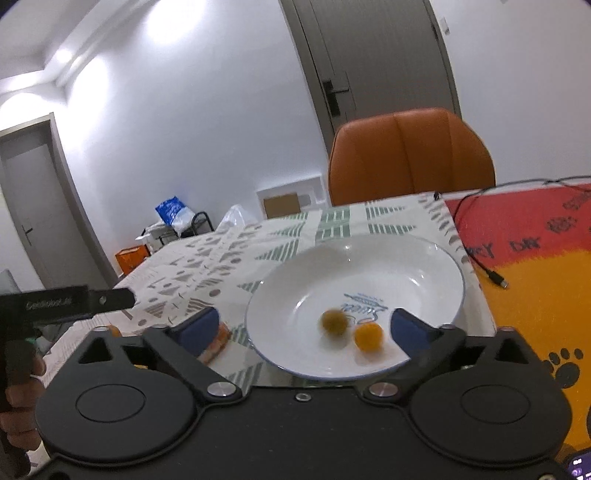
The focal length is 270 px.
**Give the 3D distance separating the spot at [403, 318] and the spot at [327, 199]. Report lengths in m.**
1.69

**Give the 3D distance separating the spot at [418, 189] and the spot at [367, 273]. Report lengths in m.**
0.54

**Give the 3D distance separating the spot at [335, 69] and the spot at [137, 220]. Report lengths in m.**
2.09

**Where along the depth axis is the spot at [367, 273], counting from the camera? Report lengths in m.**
0.31

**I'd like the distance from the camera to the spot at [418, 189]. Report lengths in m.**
0.74

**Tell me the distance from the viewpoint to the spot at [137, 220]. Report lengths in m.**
2.23

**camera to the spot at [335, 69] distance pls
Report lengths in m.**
1.41

